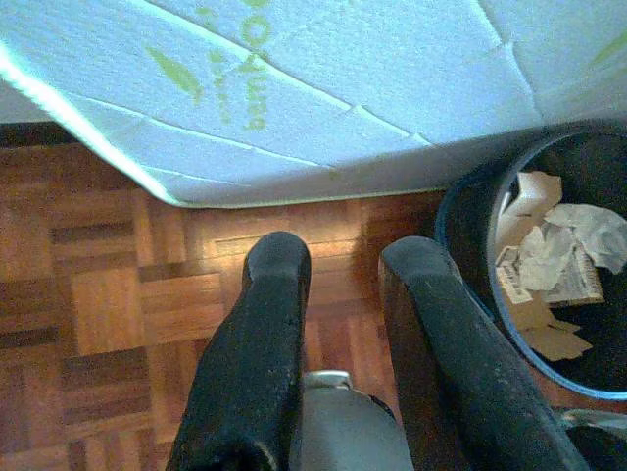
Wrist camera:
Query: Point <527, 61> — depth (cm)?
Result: Looks like 23.4 cm.
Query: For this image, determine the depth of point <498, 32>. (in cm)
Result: 20.1 cm.
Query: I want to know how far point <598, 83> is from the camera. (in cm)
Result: 28.2 cm, roughly.
